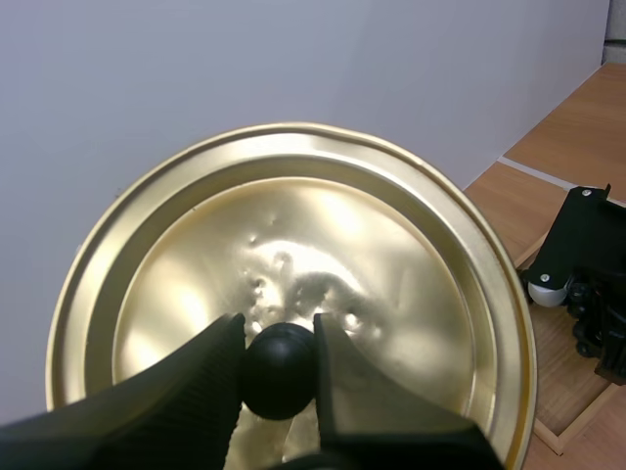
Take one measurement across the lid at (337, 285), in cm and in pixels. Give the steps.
Real size ≈ 16.2 cm
Endpoints: (78, 252), (526, 310)
Size in the image = sqrt((526 - 78)^2 + (310 - 252)^2) = 452 px
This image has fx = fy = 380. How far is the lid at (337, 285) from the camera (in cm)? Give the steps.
Depth = focal length * real size / size in the image = 380 * 16.2 / 452 = 13.6 cm
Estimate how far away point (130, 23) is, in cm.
27.5
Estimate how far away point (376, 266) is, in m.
0.14
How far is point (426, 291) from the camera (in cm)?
14.1
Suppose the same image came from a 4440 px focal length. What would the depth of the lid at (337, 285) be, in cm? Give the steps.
Depth = focal length * real size / size in the image = 4440 * 16.2 / 452 = 159.1 cm
